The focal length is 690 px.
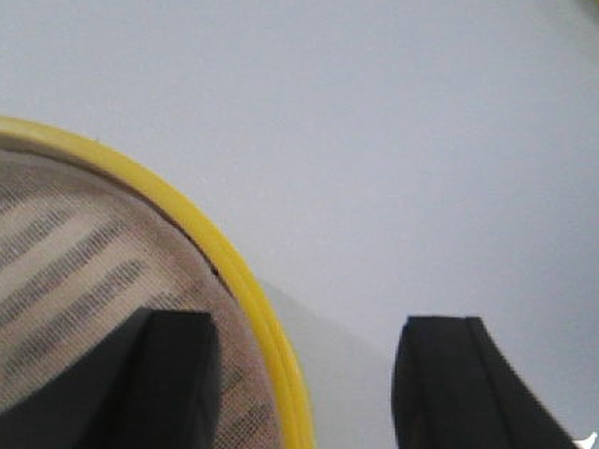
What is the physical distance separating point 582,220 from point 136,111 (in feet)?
0.723

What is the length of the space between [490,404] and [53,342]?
0.226m

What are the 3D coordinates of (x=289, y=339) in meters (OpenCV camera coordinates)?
(-0.004, 0.051, 0.314)

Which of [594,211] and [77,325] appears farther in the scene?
[594,211]

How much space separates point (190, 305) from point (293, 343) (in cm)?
5.6

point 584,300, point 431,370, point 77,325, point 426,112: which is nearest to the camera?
point 431,370

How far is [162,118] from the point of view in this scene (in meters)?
0.339

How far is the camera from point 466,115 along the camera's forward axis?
34.1cm

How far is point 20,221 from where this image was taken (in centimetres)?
28.9

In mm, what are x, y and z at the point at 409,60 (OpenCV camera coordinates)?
(56, -83, 348)

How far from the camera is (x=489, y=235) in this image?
32.6cm

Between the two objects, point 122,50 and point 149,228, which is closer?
point 149,228

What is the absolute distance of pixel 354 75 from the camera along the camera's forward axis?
1.135 ft

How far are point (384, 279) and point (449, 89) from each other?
0.102 metres

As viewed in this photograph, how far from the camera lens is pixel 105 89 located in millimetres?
343

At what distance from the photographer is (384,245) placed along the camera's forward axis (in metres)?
0.324

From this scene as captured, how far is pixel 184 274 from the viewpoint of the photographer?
282 millimetres

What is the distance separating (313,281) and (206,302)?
2.33 inches

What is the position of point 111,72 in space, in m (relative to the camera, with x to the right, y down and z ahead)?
(-0.094, -0.075, 0.345)

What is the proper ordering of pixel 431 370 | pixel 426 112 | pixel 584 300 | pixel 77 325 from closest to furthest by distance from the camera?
pixel 431 370 < pixel 77 325 < pixel 584 300 < pixel 426 112

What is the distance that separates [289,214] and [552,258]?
0.408ft

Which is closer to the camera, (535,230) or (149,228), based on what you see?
(149,228)

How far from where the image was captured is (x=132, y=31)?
0.351 meters
